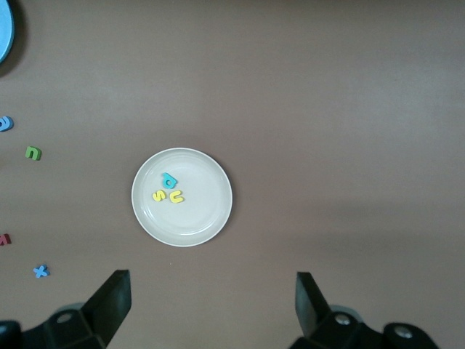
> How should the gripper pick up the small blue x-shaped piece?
Come down slowly from above and pinch it gently by its sides, since it is small and could slip away.
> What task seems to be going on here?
It looks like small colourful letters are being gathered onto the white plate.
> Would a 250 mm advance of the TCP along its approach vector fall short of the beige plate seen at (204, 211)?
yes
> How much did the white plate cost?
I can't tell the plate's price from a photo.
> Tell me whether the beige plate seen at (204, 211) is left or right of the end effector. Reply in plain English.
Left, no doubt.
